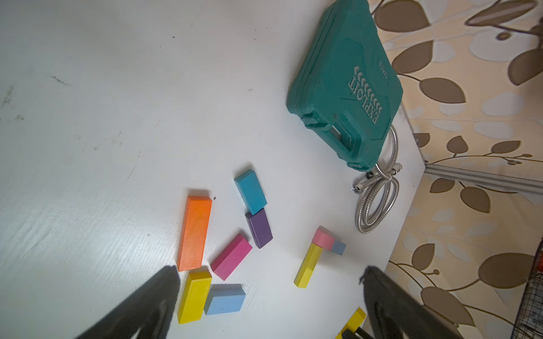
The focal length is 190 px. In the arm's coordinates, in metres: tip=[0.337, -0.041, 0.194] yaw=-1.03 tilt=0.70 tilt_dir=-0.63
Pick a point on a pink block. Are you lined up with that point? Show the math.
Pink block: at (227, 262)
Going straight down, the gripper lands at: (181, 186)
Gap right in the picture ~ 0.049 m
Gap up in the picture ~ -0.116 m
Picture right, in the arm's axes = (cos(yaw), sin(yaw)) = (cos(-1.03), sin(-1.03)) = (0.515, -0.857)
Picture up, in the arm's axes = (-sin(yaw), cos(yaw)) = (0.857, 0.515)
Move = gap right * picture right + gap up * picture up = 0.049 * (0.515, -0.857) + (-0.116) * (0.857, 0.515) = (-0.074, -0.102) m
New position = tip + move = (0.337, -0.041) + (-0.074, -0.102) = (0.263, -0.143) m
Distance to move = sqrt((-0.074)**2 + (-0.102)**2) = 0.126 m
Lined up (within 0.02 m)? 0.126 >= 0.02, so no
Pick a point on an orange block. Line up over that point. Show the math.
Orange block: at (198, 204)
Going straight down, the gripper lands at: (181, 186)
Gap right in the picture ~ 0.015 m
Gap up in the picture ~ -0.021 m
Picture right, in the arm's axes = (cos(yaw), sin(yaw)) = (cos(-1.03), sin(-1.03)) = (0.515, -0.857)
Picture up, in the arm's axes = (-sin(yaw), cos(yaw)) = (0.857, 0.515)
Move = gap right * picture right + gap up * picture up = 0.015 * (0.515, -0.857) + (-0.021) * (0.857, 0.515) = (-0.010, -0.024) m
New position = tip + move = (0.337, -0.041) + (-0.010, -0.024) = (0.327, -0.065) m
Distance to move = sqrt((-0.010)**2 + (-0.024)**2) = 0.026 m
Already lined up (within 0.02 m)? 0.026 >= 0.02, so no
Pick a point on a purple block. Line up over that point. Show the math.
Purple block: at (259, 225)
Going straight down, the gripper lands at: (181, 186)
Gap right in the picture ~ 0.105 m
Gap up in the picture ~ -0.077 m
Picture right, in the arm's axes = (cos(yaw), sin(yaw)) = (cos(-1.03), sin(-1.03)) = (0.515, -0.857)
Picture up, in the arm's axes = (-sin(yaw), cos(yaw)) = (0.857, 0.515)
Move = gap right * picture right + gap up * picture up = 0.105 * (0.515, -0.857) + (-0.077) * (0.857, 0.515) = (-0.012, -0.130) m
New position = tip + move = (0.337, -0.041) + (-0.012, -0.130) = (0.325, -0.171) m
Distance to move = sqrt((-0.012)**2 + (-0.130)**2) = 0.131 m
Already lined up (within 0.02 m)? 0.131 >= 0.02, so no
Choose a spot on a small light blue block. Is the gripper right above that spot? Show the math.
Small light blue block: at (225, 300)
Going straight down, the gripper lands at: (181, 186)
Gap right in the picture ~ 0.042 m
Gap up in the picture ~ -0.176 m
Picture right, in the arm's axes = (cos(yaw), sin(yaw)) = (cos(-1.03), sin(-1.03)) = (0.515, -0.857)
Picture up, in the arm's axes = (-sin(yaw), cos(yaw)) = (0.857, 0.515)
Move = gap right * picture right + gap up * picture up = 0.042 * (0.515, -0.857) + (-0.176) * (0.857, 0.515) = (-0.129, -0.127) m
New position = tip + move = (0.337, -0.041) + (-0.129, -0.127) = (0.208, -0.168) m
Distance to move = sqrt((-0.129)**2 + (-0.127)**2) = 0.181 m
Lined up (within 0.02 m)? 0.181 >= 0.02, so no
